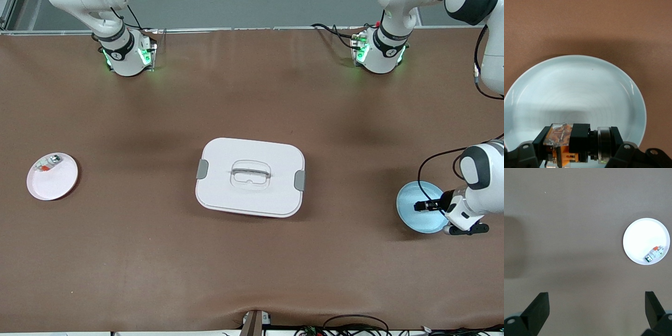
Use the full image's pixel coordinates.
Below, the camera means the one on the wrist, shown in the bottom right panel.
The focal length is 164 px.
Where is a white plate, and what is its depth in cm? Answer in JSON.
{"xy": [640, 237], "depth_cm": 64.8}
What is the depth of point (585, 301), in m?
0.672
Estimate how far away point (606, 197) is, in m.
0.643
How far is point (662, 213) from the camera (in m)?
0.645
